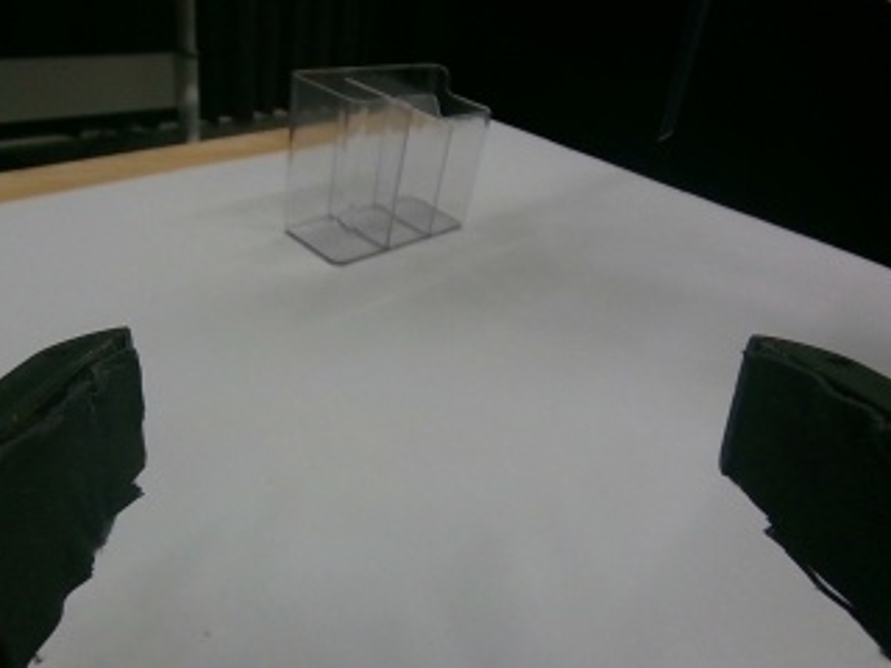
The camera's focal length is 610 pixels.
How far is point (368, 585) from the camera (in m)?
0.204
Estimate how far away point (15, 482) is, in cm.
5.9
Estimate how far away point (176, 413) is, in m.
0.256
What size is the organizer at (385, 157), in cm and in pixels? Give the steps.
True span ≈ 12.3 cm
Edge pixels: (385, 65), (385, 251)
Span in pixels = 251 − 65 = 186 px
